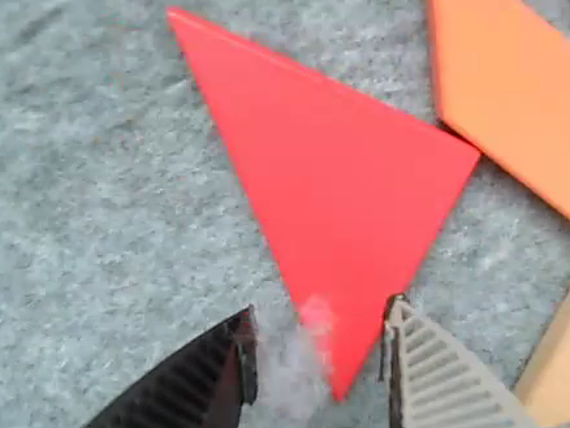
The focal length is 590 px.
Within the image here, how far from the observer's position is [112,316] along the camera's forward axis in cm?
14.6

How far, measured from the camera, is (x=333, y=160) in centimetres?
12.3

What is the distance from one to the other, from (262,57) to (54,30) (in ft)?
0.145

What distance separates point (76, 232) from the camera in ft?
0.456

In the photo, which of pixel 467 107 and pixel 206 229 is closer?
pixel 467 107

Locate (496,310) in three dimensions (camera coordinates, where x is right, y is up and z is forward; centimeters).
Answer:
(5.1, -2.3, 14.1)

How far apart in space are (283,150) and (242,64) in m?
0.019

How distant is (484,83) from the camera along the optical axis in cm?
11.5

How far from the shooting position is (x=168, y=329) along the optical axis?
5.75 inches

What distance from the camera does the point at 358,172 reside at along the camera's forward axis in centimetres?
12.3

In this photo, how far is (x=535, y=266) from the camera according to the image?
0.136m

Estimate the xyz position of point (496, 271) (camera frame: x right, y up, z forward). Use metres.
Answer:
(0.050, -0.013, 0.137)

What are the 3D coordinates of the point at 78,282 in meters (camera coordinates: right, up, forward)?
(-0.050, -0.017, 0.143)

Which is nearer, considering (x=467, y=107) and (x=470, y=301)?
(x=467, y=107)

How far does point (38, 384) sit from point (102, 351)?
0.021 metres

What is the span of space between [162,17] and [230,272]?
5.8 centimetres

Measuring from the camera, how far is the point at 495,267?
137 mm

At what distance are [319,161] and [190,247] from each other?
0.038 metres

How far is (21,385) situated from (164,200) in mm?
66

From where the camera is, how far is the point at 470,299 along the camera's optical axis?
0.140m
